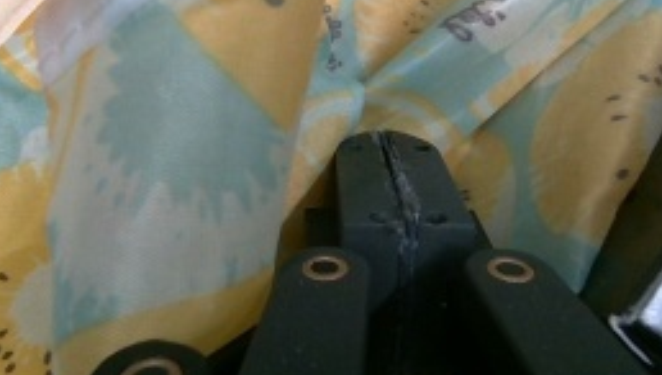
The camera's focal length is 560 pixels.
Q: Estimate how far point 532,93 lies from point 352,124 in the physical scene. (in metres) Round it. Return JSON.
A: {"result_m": 0.03}
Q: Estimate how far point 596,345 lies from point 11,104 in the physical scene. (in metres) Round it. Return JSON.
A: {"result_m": 0.10}
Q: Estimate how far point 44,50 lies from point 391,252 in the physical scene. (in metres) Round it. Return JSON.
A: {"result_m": 0.07}
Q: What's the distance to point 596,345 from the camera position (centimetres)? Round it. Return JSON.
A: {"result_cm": 6}
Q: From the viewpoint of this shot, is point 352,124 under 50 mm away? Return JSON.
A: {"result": false}
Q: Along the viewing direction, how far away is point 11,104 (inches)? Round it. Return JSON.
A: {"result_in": 4}
